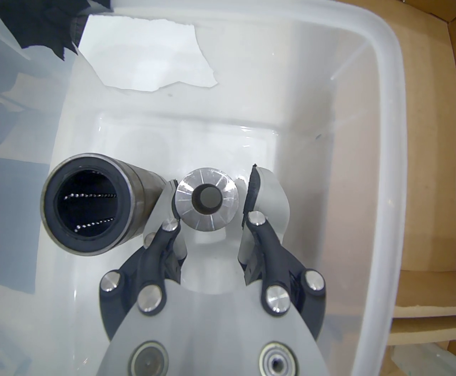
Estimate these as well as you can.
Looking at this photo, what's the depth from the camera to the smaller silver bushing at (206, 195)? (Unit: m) 0.100 m
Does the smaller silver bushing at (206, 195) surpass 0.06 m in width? nope
